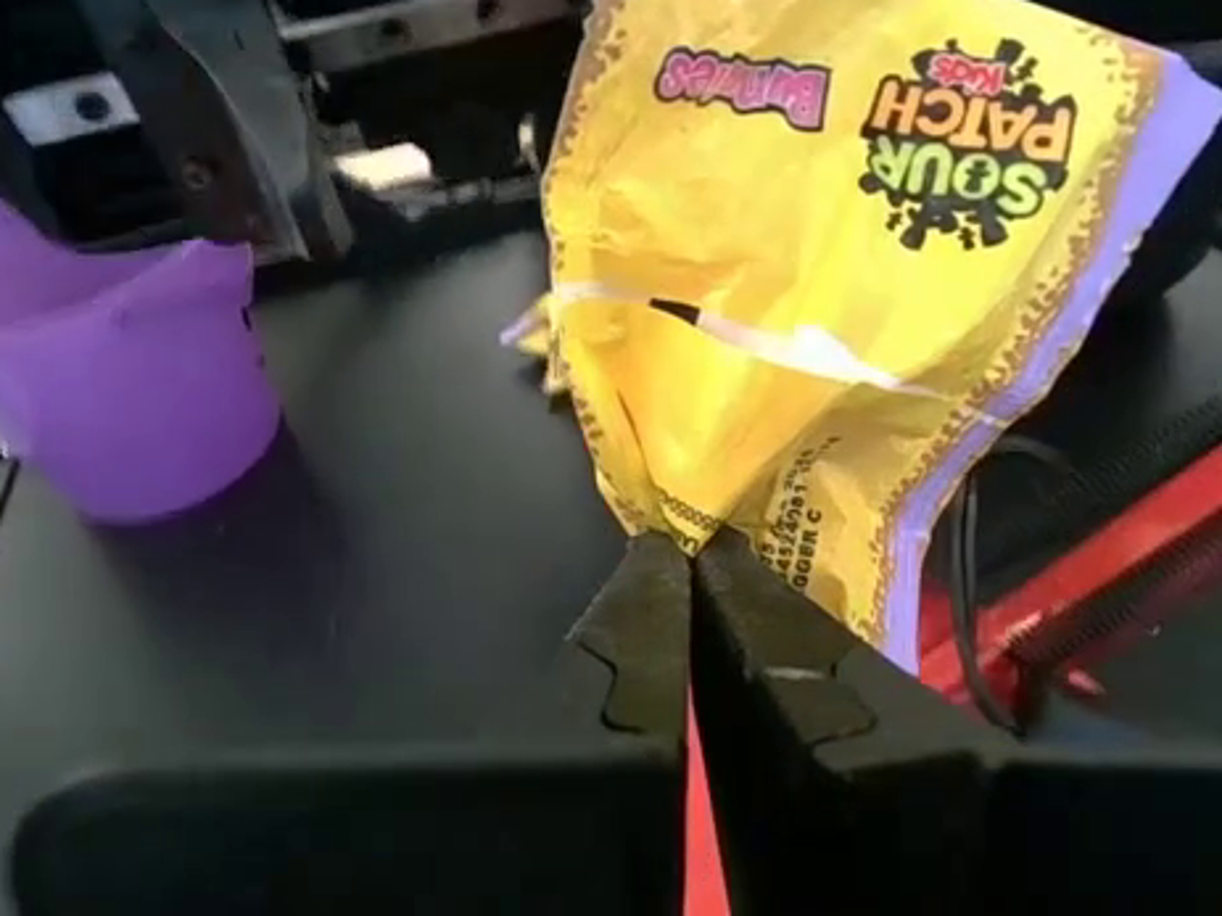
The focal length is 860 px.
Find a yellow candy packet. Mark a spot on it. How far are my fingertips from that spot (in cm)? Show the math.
Where the fingertips would meet: at (684, 586), depth: about 10.9 cm
Yellow candy packet: at (869, 230), depth: about 10.4 cm
Forward = object depth - fingertip depth = 10.4 - 10.9 = -0.5 cm
Right of the fingertips: about 2.2 cm
Down from the fingertips: about -4.4 cm
Total distance = sqrt(forward^2 + right^2 + down^2) = sqrt((-0.5)^2 + 2.2^2 + (-4.4)^2) = 4.9 cm
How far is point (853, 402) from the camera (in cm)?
10.3
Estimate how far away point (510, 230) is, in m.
0.574
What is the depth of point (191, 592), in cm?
36.7
